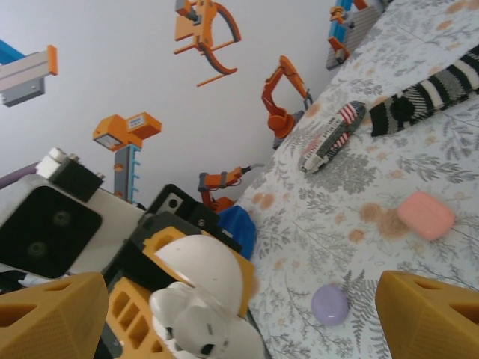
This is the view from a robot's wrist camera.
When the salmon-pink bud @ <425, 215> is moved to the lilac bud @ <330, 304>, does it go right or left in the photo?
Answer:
Left
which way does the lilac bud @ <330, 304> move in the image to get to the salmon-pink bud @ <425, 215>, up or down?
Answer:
Up
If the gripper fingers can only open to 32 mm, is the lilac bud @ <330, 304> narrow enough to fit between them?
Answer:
No
